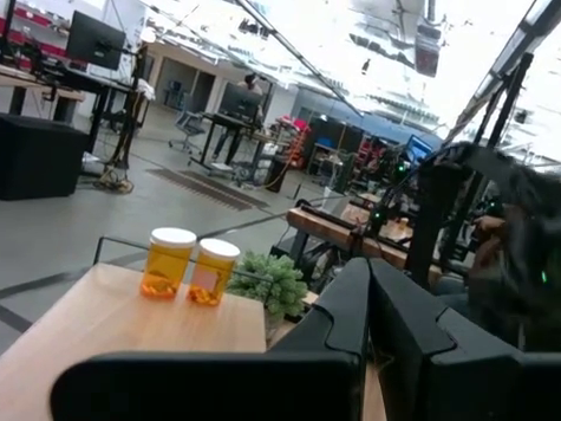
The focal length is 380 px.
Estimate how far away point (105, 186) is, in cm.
373.9
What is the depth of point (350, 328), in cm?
6.6
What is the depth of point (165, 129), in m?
5.79
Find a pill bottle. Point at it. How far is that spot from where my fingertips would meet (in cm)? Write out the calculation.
Where the fingertips would meet: pixel (374, 278), depth: about 11.0 cm
Pill bottle: pixel (173, 241), depth: about 39.9 cm
Ahead = object depth - fingertip depth = 39.9 - 11.0 = 28.9 cm
Right of the fingertips: about -18.3 cm
Down from the fingertips: about 1.3 cm
Straight-line distance = sqrt(ahead^2 + right^2 + down^2) = sqrt(28.9^2 + (-18.3)^2 + 1.3^2) = 34.2 cm
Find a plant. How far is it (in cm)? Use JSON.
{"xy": [278, 290], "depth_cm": 63.9}
